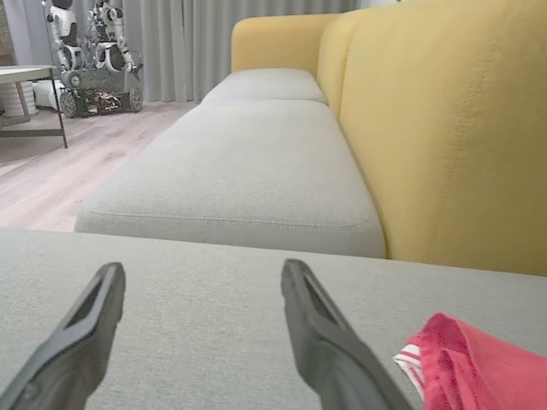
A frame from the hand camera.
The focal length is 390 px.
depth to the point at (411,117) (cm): 68.2
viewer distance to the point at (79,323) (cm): 7.8
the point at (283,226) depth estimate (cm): 65.9
